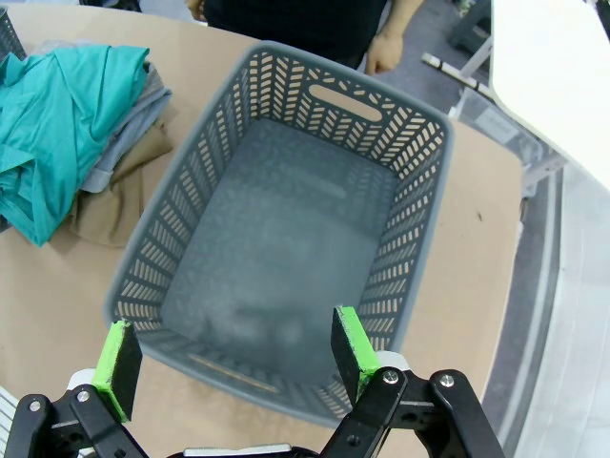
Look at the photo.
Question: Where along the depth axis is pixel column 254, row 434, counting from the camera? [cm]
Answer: I'd say 33.8 cm.

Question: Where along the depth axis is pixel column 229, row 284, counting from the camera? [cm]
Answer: I'd say 37.6 cm.

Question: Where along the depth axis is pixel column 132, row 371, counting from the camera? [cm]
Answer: I'd say 10.8 cm.

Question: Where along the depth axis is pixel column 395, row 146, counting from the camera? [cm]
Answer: I'd say 39.4 cm.

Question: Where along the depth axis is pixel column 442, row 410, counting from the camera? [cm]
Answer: I'd say 8.4 cm.

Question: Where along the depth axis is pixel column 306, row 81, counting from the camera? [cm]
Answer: I'd say 34.8 cm.

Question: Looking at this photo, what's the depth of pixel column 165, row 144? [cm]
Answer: 39.2 cm.

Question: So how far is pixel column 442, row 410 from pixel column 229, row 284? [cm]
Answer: They're about 31.7 cm apart.

